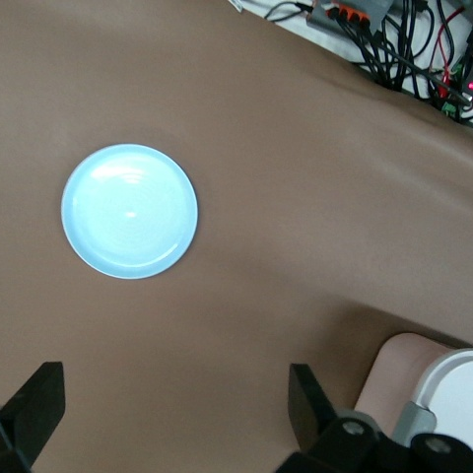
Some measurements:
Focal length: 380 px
Shift needed to aim at the blue plate at column 130, row 211, excluding any forward motion, in centimetres?
=> 8.8 to the left, 7.0 up
How much farther forward along the approach axis is the blue plate at column 130, row 211 than the fingertips, in centimetres? Digits only.
=> 38.1
